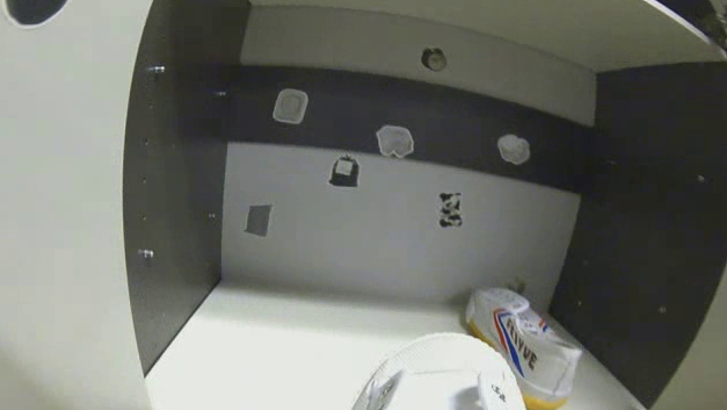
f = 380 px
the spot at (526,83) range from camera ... 44.7 cm
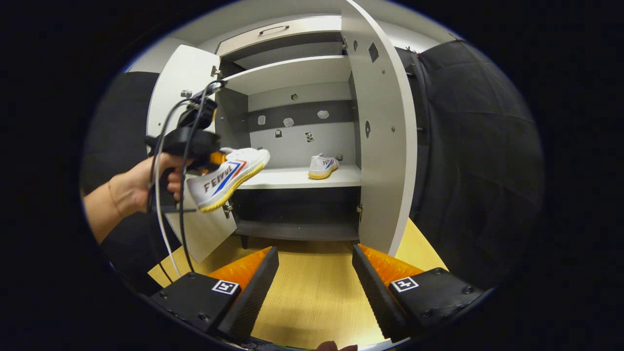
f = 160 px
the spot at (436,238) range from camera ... 74.5 cm
